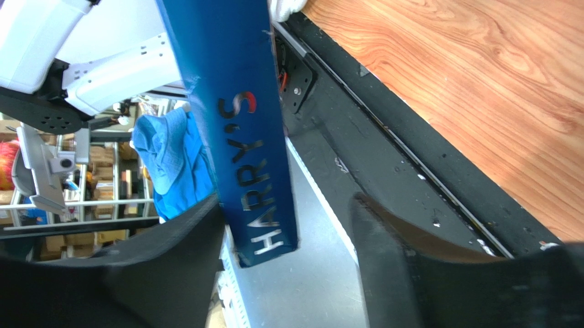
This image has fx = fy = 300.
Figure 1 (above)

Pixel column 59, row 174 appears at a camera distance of 30 inches.
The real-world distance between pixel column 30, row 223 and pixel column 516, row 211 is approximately 202 inches.
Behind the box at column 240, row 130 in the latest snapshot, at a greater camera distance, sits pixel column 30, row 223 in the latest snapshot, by 147 inches.
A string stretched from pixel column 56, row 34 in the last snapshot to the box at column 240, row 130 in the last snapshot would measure 14 inches.
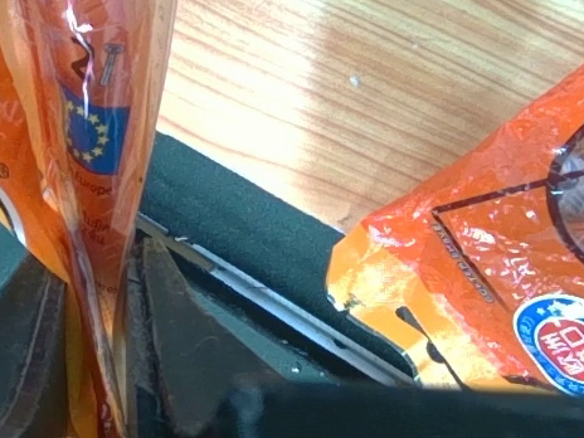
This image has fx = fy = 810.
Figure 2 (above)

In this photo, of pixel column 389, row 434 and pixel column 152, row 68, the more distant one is pixel column 152, row 68.
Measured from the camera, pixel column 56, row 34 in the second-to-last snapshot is 13 inches away.
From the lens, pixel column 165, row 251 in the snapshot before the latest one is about 3 inches away.
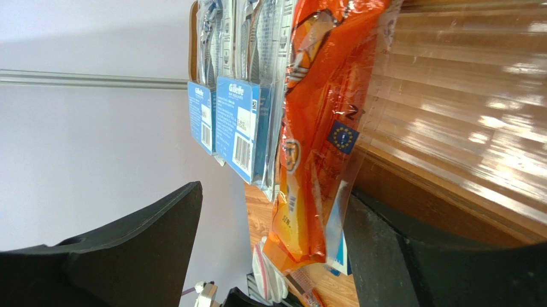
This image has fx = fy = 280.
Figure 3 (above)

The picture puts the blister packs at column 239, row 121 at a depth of 8 inches.
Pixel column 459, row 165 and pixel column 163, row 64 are 36 inches apart.
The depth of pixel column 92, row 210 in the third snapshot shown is 33 inches.
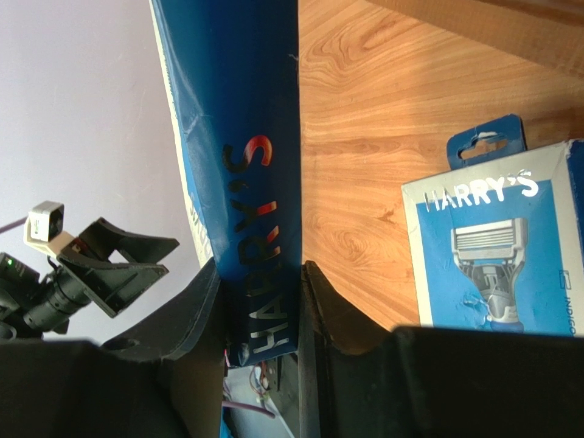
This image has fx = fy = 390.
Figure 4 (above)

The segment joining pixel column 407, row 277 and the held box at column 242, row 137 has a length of 11 inches.
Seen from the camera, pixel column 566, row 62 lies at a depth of 7 inches.
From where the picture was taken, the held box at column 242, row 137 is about 4 inches away.
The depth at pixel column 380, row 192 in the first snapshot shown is 12 inches.
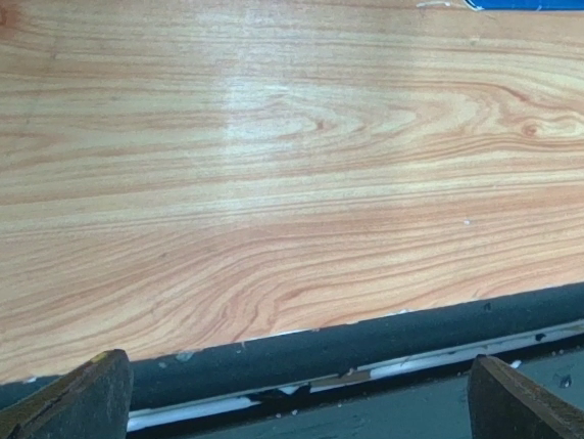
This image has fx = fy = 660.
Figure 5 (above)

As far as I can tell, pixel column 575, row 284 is 13 inches from the camera.
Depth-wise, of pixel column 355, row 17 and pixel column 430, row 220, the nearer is pixel column 355, row 17.
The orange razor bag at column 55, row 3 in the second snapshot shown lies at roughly 4 inches from the camera.
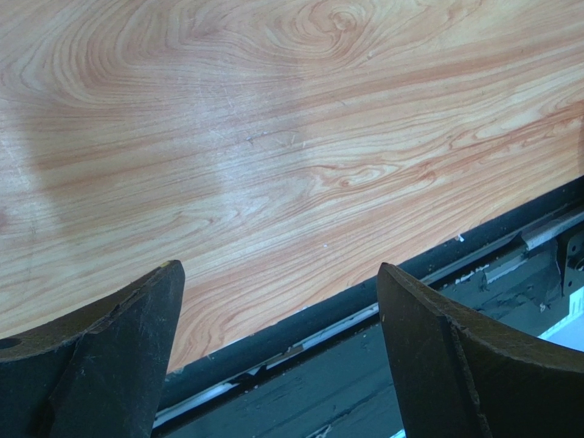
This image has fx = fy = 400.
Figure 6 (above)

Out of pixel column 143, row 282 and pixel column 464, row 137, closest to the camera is pixel column 143, row 282.
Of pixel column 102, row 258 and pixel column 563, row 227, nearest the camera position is pixel column 102, row 258.
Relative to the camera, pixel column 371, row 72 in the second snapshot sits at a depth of 8 inches.
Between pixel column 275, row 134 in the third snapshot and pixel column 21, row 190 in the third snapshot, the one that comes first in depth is pixel column 275, row 134 in the third snapshot.
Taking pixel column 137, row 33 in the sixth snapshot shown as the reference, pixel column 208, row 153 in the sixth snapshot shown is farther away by 1 inch.
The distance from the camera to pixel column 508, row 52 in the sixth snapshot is 11 inches.
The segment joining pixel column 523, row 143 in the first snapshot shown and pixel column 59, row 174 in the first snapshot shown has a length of 37 inches.
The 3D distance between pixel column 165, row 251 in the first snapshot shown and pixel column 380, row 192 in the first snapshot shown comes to 11 inches.
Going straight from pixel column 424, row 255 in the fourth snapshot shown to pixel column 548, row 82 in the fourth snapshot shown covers 5 inches.
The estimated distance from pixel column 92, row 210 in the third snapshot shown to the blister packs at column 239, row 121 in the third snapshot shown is 33 inches.
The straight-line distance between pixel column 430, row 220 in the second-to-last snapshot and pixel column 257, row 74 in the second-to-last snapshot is 4 inches.
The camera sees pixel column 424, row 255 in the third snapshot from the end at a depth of 10 inches.
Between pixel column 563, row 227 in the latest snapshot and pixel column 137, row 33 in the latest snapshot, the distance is 16 inches.
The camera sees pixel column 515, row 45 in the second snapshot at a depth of 8 inches.
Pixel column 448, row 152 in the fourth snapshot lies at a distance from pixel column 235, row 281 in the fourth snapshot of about 7 inches.
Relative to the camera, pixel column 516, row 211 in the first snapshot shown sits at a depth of 9 inches.
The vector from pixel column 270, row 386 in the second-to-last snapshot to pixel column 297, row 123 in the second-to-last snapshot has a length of 5 inches.
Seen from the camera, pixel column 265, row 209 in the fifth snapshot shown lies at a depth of 9 inches.
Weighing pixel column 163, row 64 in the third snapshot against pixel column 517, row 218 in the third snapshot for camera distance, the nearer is pixel column 517, row 218 in the third snapshot.
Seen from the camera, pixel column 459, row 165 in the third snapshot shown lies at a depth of 4 inches.
